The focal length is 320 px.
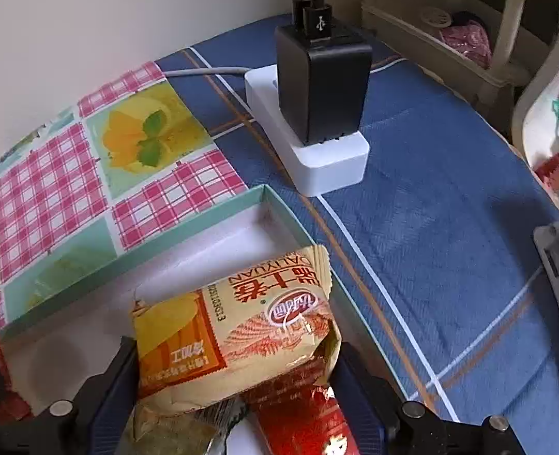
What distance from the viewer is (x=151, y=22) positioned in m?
0.275

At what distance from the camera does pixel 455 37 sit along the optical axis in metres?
0.365

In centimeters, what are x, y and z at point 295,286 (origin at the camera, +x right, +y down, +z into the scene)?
(0.6, 2.0, 11.0)

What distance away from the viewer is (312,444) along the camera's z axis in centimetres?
12.0

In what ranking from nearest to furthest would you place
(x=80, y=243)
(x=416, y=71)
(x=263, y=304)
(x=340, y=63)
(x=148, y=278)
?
(x=263, y=304)
(x=340, y=63)
(x=148, y=278)
(x=80, y=243)
(x=416, y=71)

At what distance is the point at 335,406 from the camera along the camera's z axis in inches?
5.10

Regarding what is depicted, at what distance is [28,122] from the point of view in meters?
0.259

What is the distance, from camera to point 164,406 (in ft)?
0.282

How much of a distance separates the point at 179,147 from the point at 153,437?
20.4cm

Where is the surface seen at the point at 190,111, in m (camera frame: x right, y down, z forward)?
(-0.075, -0.104, 0.260)

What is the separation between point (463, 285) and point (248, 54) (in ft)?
0.954

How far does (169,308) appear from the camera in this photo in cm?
10.7

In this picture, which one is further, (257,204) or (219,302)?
(257,204)

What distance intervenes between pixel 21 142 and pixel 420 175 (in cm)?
38.8

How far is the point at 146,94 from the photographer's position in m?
0.273

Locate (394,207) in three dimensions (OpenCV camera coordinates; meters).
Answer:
(0.076, -0.014, 0.199)

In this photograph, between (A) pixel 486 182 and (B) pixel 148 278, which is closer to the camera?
(B) pixel 148 278

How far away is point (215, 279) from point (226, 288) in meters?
0.072

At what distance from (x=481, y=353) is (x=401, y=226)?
0.307 feet

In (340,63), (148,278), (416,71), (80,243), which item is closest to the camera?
(340,63)

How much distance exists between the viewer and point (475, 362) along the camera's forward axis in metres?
0.148

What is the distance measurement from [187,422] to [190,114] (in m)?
0.236

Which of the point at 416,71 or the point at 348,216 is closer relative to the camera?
the point at 348,216
